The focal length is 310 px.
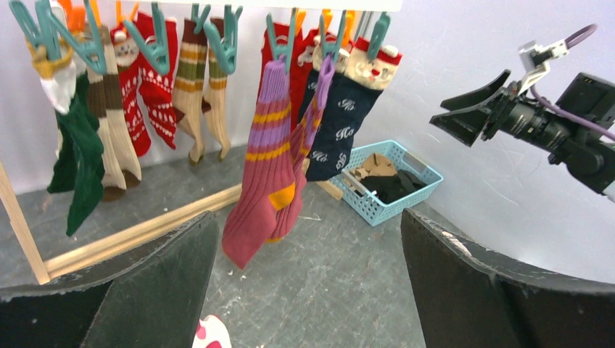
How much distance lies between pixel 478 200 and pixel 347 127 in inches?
21.62

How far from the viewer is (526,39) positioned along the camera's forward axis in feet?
2.29

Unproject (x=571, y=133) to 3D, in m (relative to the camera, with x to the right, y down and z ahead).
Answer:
(0.374, -0.061, 0.448)

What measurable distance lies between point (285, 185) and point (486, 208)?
26.31 inches

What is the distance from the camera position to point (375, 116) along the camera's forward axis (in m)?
1.03

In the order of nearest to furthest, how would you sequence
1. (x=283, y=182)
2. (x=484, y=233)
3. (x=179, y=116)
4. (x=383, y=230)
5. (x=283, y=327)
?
(x=283, y=182) → (x=283, y=327) → (x=179, y=116) → (x=383, y=230) → (x=484, y=233)

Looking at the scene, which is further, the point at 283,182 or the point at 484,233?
the point at 484,233

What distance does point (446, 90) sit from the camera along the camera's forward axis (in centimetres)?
84.9

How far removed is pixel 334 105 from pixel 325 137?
53 millimetres

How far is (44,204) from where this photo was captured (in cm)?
58.4

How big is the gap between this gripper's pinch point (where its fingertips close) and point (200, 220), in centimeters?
4.9

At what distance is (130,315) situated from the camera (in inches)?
3.00

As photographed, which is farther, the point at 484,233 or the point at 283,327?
the point at 484,233

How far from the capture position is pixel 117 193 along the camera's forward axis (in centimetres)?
63.4

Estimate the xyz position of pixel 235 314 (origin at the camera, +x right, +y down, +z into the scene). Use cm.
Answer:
(-12.9, 23.3, 52.1)

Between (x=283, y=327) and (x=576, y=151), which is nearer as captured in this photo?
(x=576, y=151)

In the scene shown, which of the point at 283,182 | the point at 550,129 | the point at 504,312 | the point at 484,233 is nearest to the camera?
the point at 504,312

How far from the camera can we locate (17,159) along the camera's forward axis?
22.66 inches

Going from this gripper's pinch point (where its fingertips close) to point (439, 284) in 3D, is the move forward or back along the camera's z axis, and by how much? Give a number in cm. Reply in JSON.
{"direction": "back", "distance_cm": 4.7}

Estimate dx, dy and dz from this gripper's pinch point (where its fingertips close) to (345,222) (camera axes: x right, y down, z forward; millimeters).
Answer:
(83, 97, 620)

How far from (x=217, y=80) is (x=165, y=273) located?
22.58 inches

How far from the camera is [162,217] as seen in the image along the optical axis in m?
0.59

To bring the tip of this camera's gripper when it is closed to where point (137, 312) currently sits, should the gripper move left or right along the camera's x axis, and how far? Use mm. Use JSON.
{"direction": "left", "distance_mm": 43}

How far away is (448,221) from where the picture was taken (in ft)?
2.94

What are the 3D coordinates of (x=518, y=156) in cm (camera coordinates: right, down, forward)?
(50.6, -4.4, 76.5)

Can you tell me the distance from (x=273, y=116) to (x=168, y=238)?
0.845 feet

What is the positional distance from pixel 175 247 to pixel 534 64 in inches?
21.23
